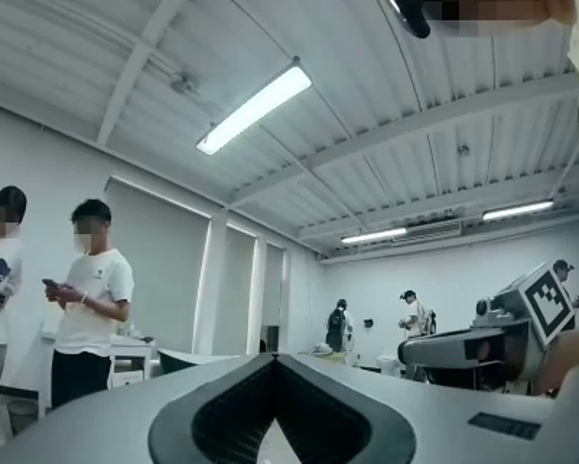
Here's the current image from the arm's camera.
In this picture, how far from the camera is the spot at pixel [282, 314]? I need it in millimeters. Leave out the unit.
4401
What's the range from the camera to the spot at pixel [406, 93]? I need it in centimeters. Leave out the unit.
168.1
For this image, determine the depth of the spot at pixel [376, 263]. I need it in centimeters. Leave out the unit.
495.5
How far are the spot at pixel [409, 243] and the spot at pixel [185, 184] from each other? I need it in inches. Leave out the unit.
173.1
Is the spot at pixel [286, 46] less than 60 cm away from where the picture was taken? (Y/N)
N
